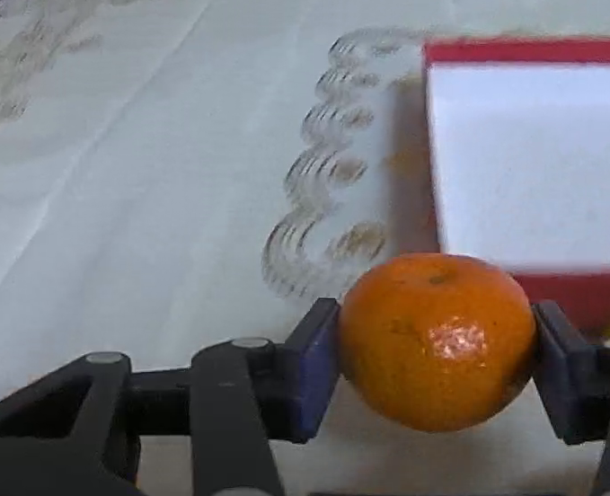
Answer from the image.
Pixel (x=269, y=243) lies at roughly 27.5 centimetres from the camera.
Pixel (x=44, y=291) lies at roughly 26.3 centimetres from the camera.
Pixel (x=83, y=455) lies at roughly 7.5 centimetres from the camera.
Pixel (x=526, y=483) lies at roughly 17.3 centimetres from the camera.
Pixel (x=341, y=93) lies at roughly 38.0 centimetres from the camera.
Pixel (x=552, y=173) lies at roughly 28.8 centimetres from the camera.
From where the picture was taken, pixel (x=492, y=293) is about 12.8 centimetres away.
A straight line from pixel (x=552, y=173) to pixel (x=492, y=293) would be 18.1 centimetres long.
